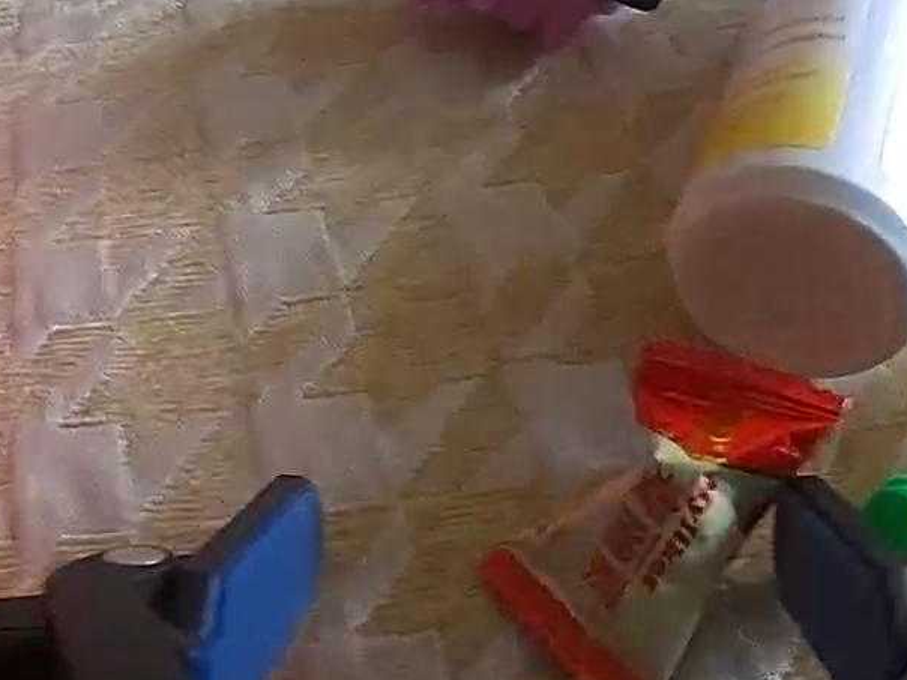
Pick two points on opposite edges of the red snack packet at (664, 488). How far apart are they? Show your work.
Physical size ≈ 5.2 cm
Opposite edges: (553, 655), (747, 364)
Size in pixels = √((747 − 553)² + (655 − 364)²) = 350 px
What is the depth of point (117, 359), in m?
0.189
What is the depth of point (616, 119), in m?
0.237
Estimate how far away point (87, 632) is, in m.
0.083
